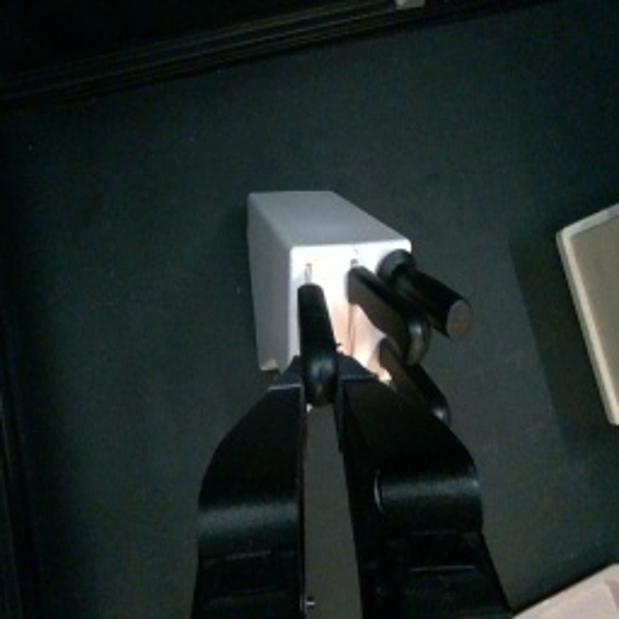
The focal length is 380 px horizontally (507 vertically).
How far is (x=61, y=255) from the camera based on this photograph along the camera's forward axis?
0.319m

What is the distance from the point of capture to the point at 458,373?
1.097ft

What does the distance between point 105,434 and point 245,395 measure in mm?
117

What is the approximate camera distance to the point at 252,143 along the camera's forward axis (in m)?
0.338

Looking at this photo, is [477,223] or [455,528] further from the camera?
[477,223]

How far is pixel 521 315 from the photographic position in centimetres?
34.3

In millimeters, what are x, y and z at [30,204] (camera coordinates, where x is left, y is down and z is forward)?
(240, -69, 320)

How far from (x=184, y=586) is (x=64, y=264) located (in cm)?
22.5

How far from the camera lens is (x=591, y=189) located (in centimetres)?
35.7

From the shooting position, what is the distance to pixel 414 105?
0.351m

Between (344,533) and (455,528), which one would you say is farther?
(344,533)

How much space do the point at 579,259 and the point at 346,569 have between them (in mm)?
295

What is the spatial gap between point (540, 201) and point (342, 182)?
18.8 centimetres

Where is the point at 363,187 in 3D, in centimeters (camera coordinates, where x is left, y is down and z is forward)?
(-4.7, -8.4, 34.2)

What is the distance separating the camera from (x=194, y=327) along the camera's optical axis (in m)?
0.322

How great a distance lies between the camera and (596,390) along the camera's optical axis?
34.2 centimetres
